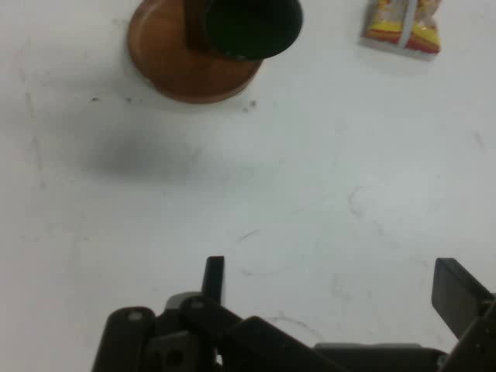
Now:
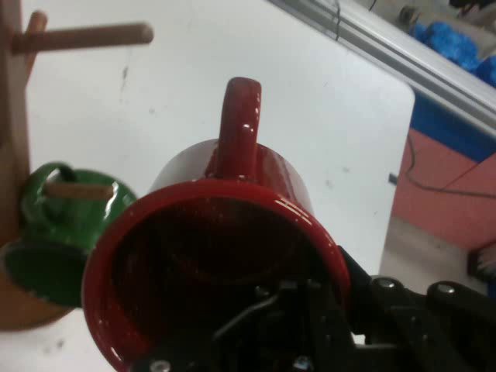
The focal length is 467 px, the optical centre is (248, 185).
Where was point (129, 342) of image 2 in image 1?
out of view
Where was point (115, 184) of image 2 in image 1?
out of view
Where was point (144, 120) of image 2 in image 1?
out of view
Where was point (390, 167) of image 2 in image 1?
out of view
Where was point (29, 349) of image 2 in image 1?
[233, 110]
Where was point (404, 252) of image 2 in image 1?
out of view
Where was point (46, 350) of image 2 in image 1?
[245, 109]
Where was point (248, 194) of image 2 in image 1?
out of view
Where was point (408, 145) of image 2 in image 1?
out of view
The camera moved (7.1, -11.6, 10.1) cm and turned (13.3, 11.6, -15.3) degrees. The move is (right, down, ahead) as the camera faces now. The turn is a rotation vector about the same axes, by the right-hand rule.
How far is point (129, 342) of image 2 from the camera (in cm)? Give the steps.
In image 1: out of view, so can't triangulate
Depth ~ 16.3 cm
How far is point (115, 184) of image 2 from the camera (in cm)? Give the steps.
In image 1: out of view, so can't triangulate
Depth ~ 35.0 cm
